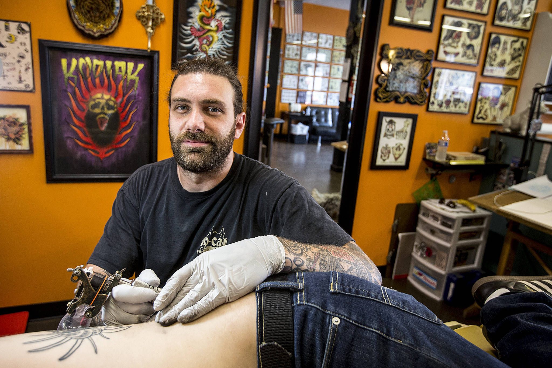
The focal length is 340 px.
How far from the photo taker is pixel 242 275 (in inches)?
32.0

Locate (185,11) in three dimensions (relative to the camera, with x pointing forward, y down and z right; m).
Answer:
(2.11, -1.06, -0.56)

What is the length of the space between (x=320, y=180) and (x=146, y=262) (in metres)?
3.12

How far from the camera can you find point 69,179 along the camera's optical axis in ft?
7.03

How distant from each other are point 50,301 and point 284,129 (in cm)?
667

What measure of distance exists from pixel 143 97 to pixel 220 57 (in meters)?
0.56

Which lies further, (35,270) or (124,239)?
(35,270)

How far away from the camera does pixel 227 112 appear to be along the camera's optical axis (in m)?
1.35

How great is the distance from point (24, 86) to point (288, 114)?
631cm

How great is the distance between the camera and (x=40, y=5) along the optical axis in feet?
6.13

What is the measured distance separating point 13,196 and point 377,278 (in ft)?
7.11

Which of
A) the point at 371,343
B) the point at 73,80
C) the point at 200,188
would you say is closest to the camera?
the point at 371,343

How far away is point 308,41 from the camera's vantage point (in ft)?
26.7

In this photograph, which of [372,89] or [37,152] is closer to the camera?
[37,152]

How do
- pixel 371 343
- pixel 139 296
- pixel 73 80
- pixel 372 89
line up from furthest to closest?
1. pixel 372 89
2. pixel 73 80
3. pixel 139 296
4. pixel 371 343

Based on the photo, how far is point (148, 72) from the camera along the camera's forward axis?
7.00 feet

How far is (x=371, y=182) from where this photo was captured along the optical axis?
113 inches

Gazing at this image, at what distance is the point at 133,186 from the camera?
4.59 ft

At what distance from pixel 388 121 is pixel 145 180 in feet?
6.70

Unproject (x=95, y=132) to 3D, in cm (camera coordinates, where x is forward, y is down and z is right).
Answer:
(214, -32, -113)

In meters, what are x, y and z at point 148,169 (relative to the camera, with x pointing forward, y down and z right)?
(1.44, -0.06, -0.54)

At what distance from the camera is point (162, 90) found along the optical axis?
2.18 metres

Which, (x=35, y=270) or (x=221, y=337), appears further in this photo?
(x=35, y=270)
